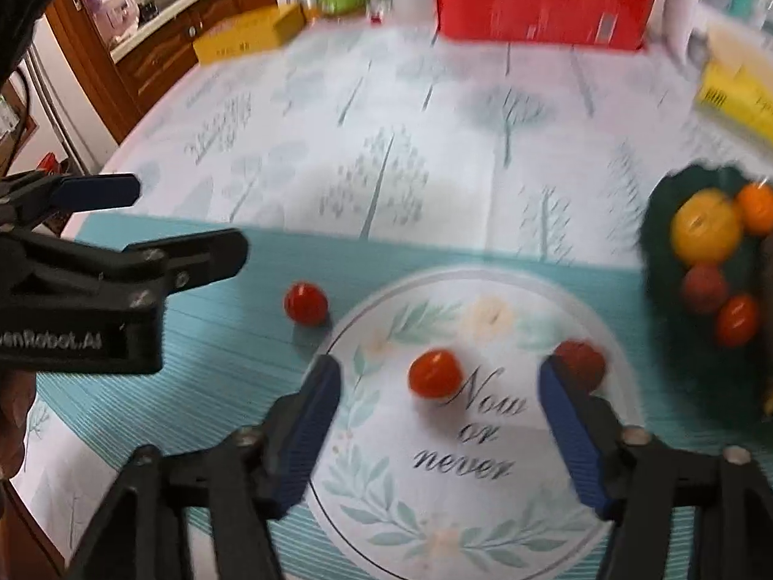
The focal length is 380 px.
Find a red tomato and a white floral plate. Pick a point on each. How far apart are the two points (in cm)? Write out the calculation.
Red tomato: at (436, 373), depth ≈ 18.4 cm
White floral plate: at (488, 528), depth ≈ 15.8 cm
Difference across the image ≈ 8.6 cm
Depth difference = 18.4 - 15.8 = 2.6 cm
Total distance = √(difference across the image² + depth difference²) = √(8.6² + 2.6²) = 9.0 cm
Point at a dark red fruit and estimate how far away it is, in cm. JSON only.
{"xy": [583, 360], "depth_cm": 17.8}
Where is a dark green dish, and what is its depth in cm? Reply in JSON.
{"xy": [659, 215], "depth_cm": 22.9}
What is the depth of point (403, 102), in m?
0.349
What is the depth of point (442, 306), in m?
0.230
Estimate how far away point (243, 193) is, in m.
0.297
